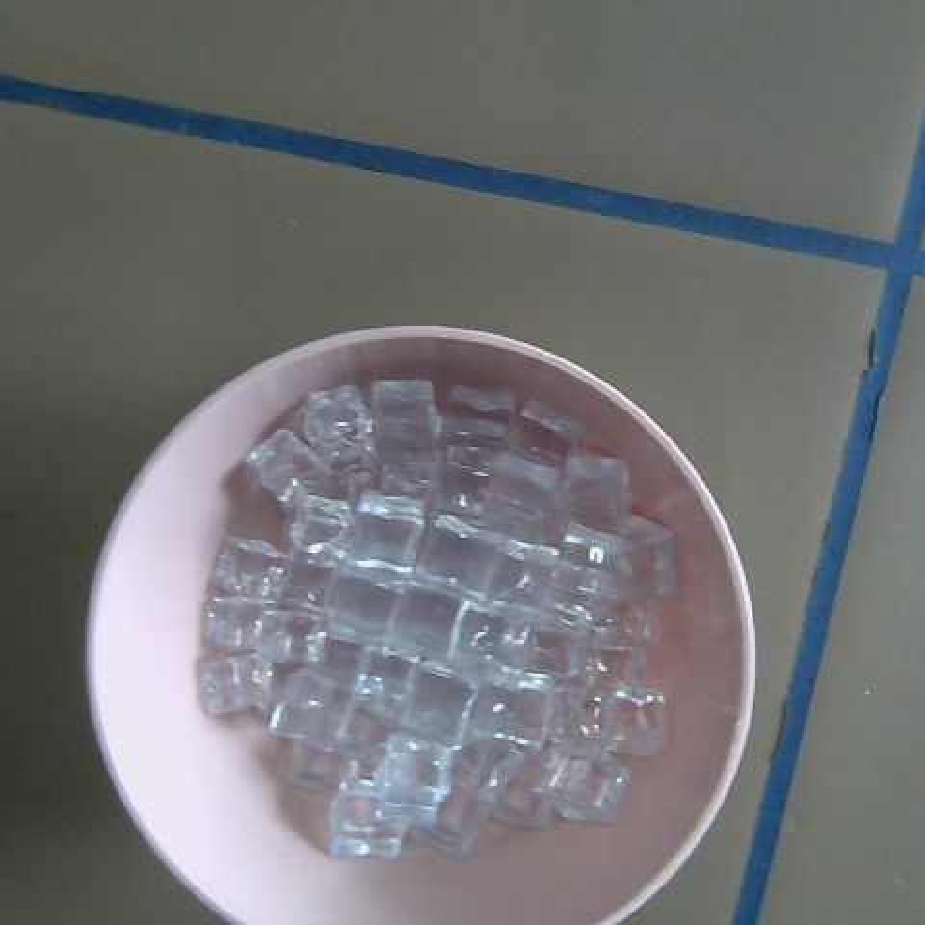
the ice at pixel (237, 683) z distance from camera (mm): 320
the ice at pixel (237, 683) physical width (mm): 24
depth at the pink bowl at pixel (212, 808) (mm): 303
